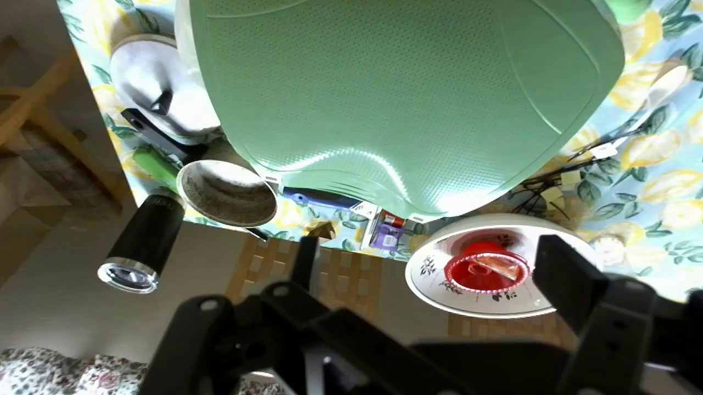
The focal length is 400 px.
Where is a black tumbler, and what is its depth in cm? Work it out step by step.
Location: (130, 270)
Opposite edges: (124, 228), (168, 255)
Size in the image = √((168 - 124)² + (255 - 228)²) = 52 px
Actual size ≈ 8.3 cm
Distance from the camera = focal length · actual size / size in the image = 400 · 8.3 / 52 = 63.8 cm
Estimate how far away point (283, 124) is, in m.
0.296
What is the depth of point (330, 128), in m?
0.290
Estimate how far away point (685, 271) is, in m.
0.724
